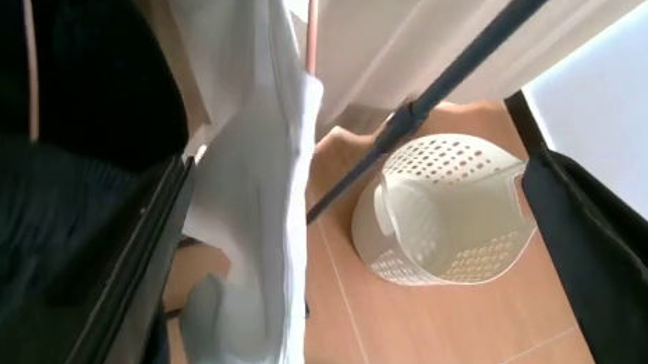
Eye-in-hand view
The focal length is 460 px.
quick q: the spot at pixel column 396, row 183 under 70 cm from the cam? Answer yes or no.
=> No.
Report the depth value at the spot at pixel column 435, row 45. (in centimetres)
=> 95 cm.
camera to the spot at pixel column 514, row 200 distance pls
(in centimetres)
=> 115 cm.
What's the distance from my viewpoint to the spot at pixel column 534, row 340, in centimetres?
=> 134 cm.
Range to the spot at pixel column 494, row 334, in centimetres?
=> 132 cm.
